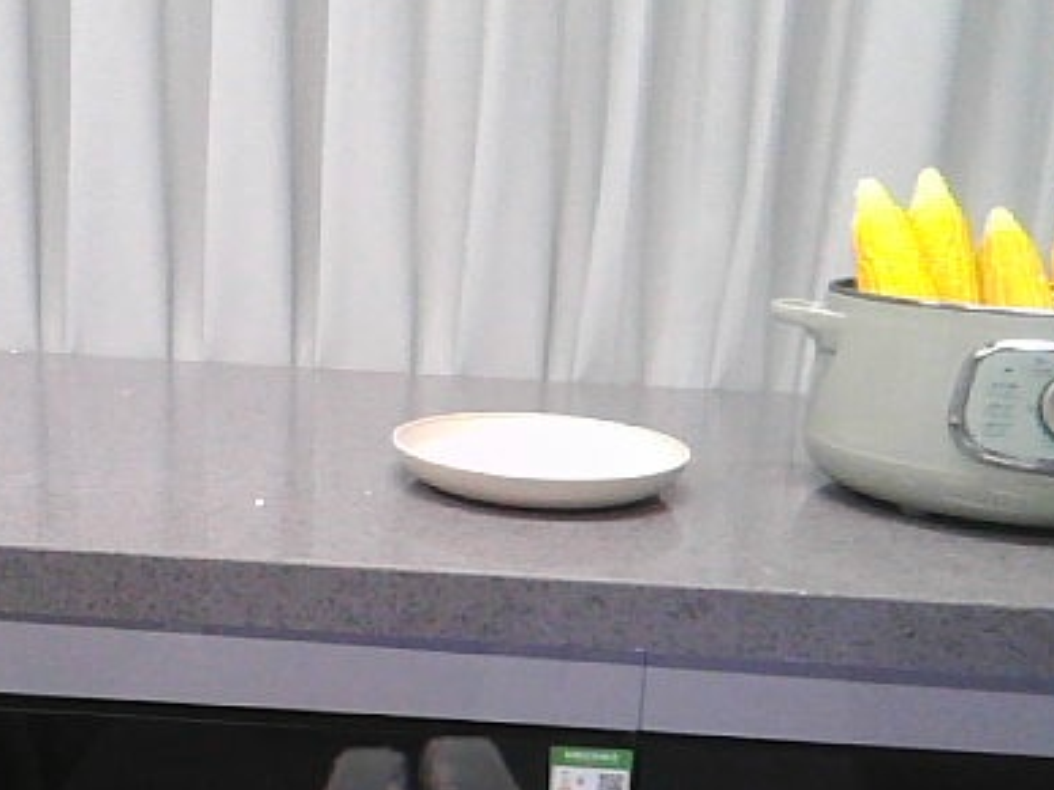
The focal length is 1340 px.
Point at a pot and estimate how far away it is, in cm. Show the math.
Location: (949, 408)
Edge pixels: (1015, 523), (1024, 311)
Size in the image = √((1024 − 1015)² + (523 − 311)²) = 212 px
Physical size ≈ 13.0 cm
Depth = focal length × physical size / size in the image = 1340 × 13.0 / 212 = 82.2 cm
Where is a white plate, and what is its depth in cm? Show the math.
Location: (514, 460)
Edge pixels: (397, 452), (684, 468)
Size in the image = √((684 − 397)² + (468 − 452)²) = 287 px
Physical size ≈ 18.8 cm
Depth = focal length × physical size / size in the image = 1340 × 18.8 / 287 = 87.8 cm
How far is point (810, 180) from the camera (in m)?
1.308
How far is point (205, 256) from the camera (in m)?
1.354
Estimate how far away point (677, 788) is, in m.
0.744
